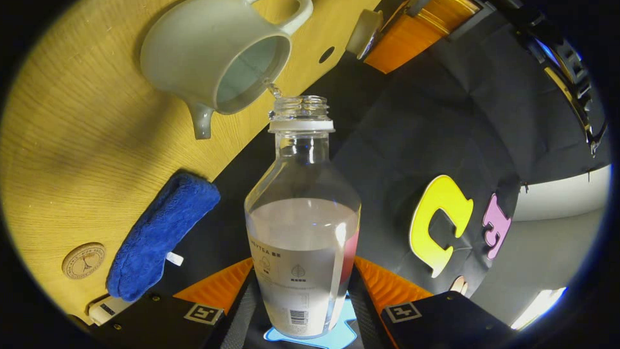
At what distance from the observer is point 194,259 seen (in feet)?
1.214

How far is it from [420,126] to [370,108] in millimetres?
174

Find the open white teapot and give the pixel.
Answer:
(211, 58)

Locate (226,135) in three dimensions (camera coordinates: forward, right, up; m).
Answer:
(0.316, -0.141, 0.075)

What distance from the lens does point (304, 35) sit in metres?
0.231

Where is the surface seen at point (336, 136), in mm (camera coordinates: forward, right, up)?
(494, 66, 107)

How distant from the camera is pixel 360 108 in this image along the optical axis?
532 millimetres

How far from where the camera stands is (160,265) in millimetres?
304

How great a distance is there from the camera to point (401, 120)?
538 millimetres

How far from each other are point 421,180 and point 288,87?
45.6cm

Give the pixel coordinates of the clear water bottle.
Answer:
[301, 215]

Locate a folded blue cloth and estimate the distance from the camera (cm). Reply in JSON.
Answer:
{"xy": [159, 234], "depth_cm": 25.1}

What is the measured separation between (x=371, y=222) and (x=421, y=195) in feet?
0.615

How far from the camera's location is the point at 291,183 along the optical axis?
0.293ft

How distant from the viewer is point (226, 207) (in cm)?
40.6

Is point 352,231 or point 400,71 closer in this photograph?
point 352,231

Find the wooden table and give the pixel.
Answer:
[82,144]

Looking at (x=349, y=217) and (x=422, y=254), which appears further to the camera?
(x=422, y=254)

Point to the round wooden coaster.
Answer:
(83, 260)

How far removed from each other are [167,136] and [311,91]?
1.441ft

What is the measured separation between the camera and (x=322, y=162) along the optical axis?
0.318ft
